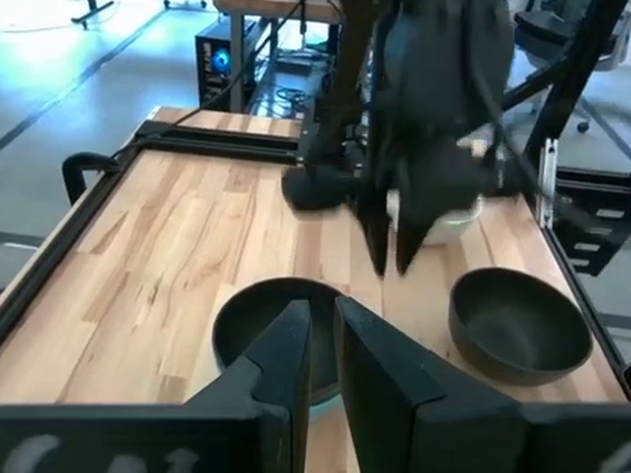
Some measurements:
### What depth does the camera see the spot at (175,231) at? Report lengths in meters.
Close to 0.665 m.

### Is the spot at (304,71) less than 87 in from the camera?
No.

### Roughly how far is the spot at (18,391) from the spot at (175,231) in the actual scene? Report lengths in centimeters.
The distance is about 30.2 cm.

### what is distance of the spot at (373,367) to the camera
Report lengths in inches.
Roughly 2.9 in.

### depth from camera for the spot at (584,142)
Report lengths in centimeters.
Around 306.8 cm.

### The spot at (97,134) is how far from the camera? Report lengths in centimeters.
Estimated at 257.4 cm.

